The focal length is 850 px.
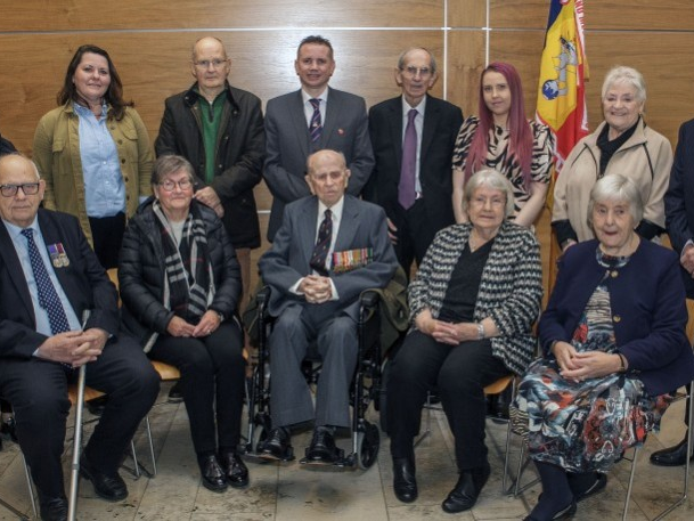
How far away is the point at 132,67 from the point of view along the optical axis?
15.8ft

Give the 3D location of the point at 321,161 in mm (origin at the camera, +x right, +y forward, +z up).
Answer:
(-105, 3568, 417)

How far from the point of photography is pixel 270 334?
3.43 metres

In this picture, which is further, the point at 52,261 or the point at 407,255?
the point at 407,255

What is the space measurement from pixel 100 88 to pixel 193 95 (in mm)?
449

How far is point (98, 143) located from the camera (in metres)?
3.96

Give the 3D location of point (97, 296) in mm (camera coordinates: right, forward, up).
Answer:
(-986, 3367, -144)

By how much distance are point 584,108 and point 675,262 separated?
1678 mm

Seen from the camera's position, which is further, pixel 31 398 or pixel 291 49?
pixel 291 49

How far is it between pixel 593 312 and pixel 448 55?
89.4 inches

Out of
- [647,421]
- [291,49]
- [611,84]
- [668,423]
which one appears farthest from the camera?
[291,49]

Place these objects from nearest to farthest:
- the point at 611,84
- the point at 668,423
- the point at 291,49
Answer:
the point at 611,84 → the point at 668,423 → the point at 291,49

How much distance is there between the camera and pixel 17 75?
4803 millimetres

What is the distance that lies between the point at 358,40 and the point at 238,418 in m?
2.41

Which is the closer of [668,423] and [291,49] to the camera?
[668,423]

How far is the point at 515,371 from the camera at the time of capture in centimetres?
322

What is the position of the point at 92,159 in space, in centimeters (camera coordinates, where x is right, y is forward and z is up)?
(-118, 395, 47)

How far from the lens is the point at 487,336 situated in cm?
324

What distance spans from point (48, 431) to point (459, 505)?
151cm

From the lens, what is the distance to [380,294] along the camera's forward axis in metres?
3.42

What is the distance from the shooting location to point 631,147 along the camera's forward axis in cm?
349

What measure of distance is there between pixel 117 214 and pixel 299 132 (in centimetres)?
95

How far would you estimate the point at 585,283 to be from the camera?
3044 millimetres
